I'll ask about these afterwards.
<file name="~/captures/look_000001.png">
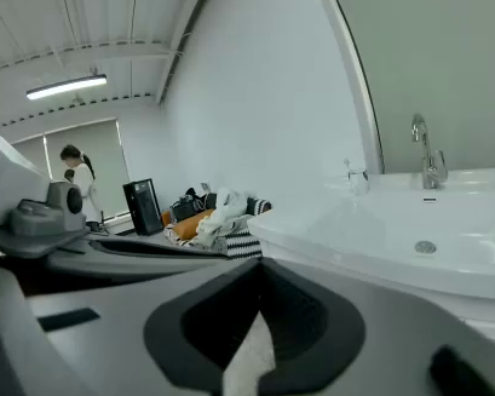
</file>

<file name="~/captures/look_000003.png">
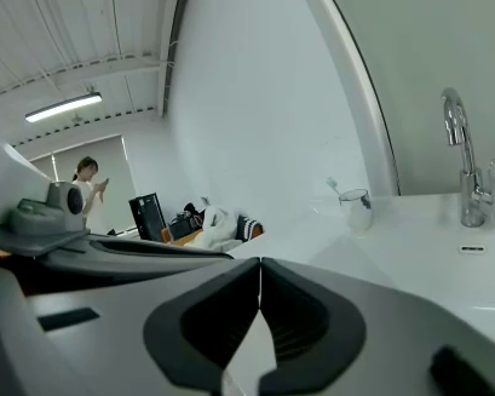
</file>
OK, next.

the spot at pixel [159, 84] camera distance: 238.4 centimeters
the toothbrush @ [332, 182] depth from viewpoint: 39.6 centimeters
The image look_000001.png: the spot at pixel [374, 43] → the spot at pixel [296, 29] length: 41.4 centimeters
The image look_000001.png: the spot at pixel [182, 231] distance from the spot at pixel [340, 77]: 164.5 centimeters
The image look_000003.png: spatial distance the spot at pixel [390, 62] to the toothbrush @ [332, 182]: 44.4 centimeters
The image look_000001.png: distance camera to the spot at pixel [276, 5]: 70.7 centimeters
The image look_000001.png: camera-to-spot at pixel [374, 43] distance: 55.0 centimeters
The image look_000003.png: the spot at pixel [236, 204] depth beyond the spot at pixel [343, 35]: 96.9 centimeters
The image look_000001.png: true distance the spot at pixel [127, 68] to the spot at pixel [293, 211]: 330.6 centimeters
